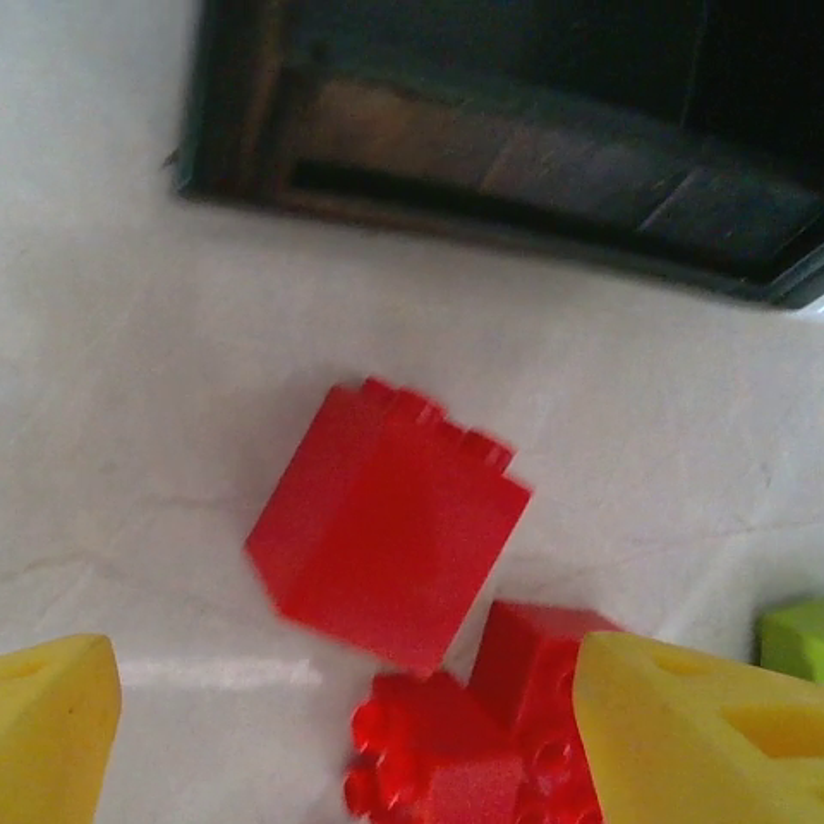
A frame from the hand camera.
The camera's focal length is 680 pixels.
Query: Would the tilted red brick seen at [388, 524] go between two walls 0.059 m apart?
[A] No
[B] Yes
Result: [B] Yes
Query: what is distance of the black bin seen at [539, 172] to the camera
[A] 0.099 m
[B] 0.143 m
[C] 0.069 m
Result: [A] 0.099 m
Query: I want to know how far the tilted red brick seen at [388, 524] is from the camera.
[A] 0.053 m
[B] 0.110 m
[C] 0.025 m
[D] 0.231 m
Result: [B] 0.110 m
